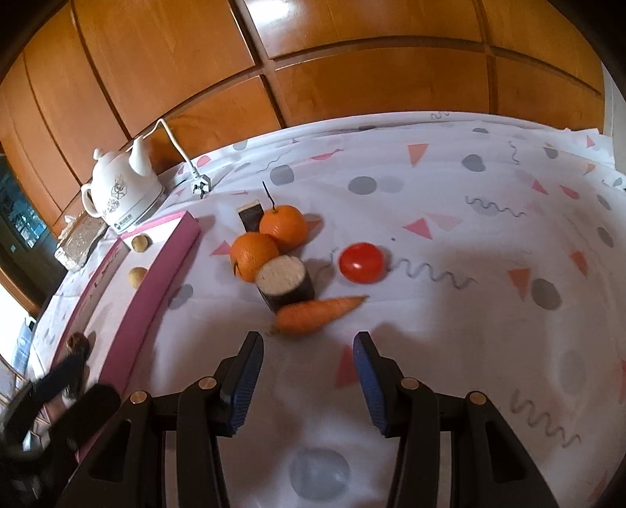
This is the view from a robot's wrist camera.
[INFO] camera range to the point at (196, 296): 19 cm
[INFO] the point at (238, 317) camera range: 17 cm
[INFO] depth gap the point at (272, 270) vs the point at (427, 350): 4 cm
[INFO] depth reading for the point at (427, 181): 22 cm
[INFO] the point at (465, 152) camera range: 21 cm
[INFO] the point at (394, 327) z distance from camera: 14 cm
